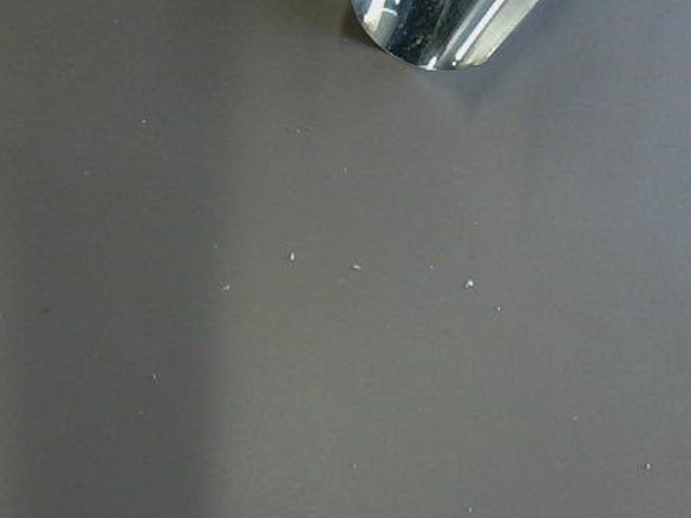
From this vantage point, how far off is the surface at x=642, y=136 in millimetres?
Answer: Approximately 337 millimetres.
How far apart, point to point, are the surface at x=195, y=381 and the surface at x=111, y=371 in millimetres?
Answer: Approximately 37 millimetres.
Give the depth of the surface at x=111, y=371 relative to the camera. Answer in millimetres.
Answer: Approximately 345 millimetres.
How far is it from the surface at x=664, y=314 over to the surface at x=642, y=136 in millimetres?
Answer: Approximately 83 millimetres.
